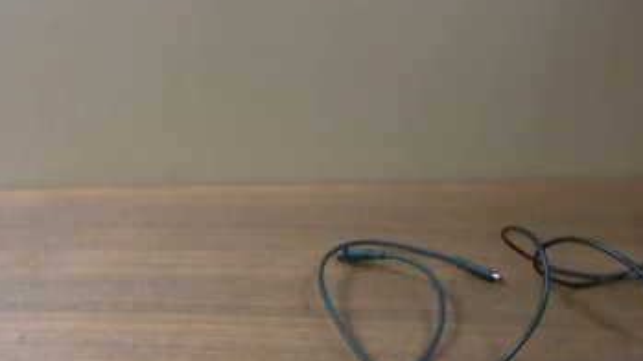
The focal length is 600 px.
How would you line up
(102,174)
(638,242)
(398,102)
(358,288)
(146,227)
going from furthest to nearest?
(102,174) → (398,102) → (146,227) → (638,242) → (358,288)

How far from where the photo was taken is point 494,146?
614 mm

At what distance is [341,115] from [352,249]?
0.549ft

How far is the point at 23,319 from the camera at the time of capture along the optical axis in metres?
0.44

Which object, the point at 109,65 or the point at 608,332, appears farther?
the point at 109,65

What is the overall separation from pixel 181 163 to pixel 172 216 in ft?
0.28

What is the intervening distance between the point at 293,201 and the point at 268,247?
0.09 meters

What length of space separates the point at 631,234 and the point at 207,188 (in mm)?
407

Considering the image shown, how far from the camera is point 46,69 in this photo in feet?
2.01

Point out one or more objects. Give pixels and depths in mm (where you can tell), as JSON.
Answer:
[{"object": "cables", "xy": [430, 336]}, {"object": "plain beige wall", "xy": [271, 17], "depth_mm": 573}]

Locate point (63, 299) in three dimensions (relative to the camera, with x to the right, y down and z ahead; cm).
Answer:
(-20.2, 9.3, 45.8)

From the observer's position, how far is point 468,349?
385 mm

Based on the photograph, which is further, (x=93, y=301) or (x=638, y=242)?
(x=638, y=242)

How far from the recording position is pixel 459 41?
57.1 cm

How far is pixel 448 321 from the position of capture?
412 millimetres

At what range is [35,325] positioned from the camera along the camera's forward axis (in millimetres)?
429

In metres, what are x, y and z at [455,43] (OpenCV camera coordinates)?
(0.127, -0.129, 0.572)

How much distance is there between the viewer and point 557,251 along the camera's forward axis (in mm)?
489
